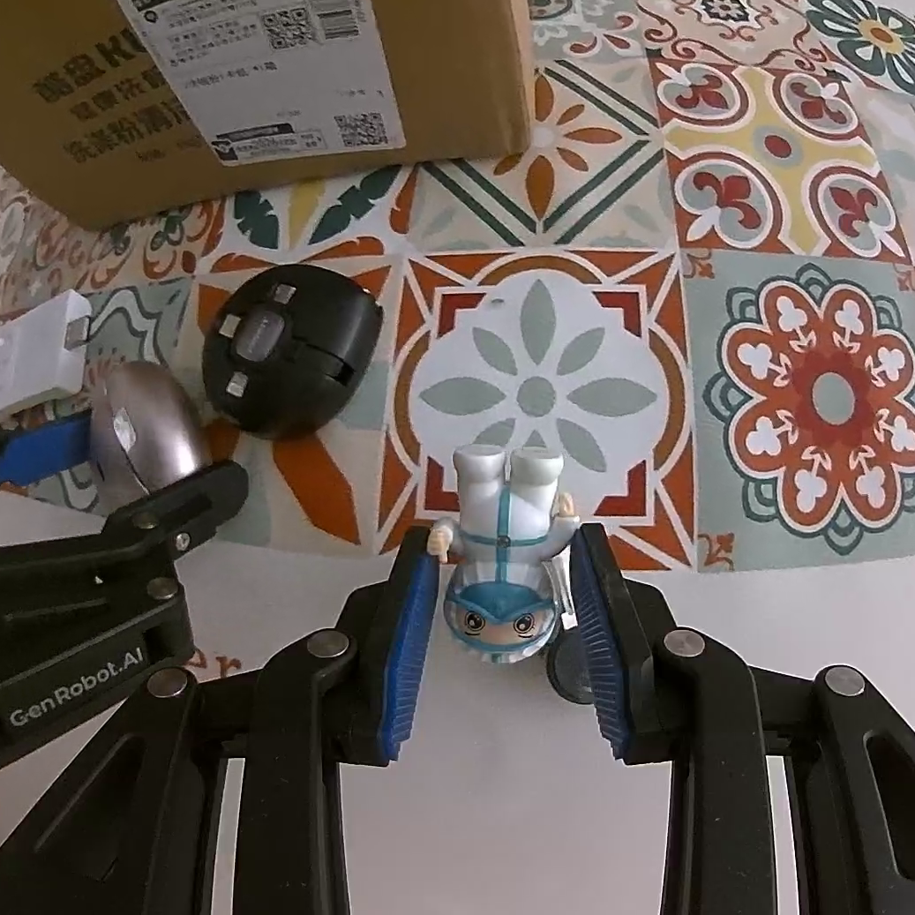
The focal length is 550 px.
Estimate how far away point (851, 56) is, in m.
0.183
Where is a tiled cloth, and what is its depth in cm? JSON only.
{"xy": [821, 278], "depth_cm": 15.5}
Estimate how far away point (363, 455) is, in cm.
15.9
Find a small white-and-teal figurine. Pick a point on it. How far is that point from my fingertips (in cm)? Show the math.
Where the fingertips would meet: pixel (507, 552), depth ≈ 12.9 cm
Small white-and-teal figurine: pixel (506, 596), depth ≈ 10.5 cm
Forward = object depth - fingertip depth = 10.5 - 12.9 = -2.4 cm
Right of the fingertips ≈ 0.0 cm
Down from the fingertips ≈ 0.3 cm
Distance = sqrt(forward^2 + right^2 + down^2) = sqrt((-2.4)^2 + 0.0^2 + 0.3^2) = 2.4 cm
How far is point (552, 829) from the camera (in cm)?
12.0
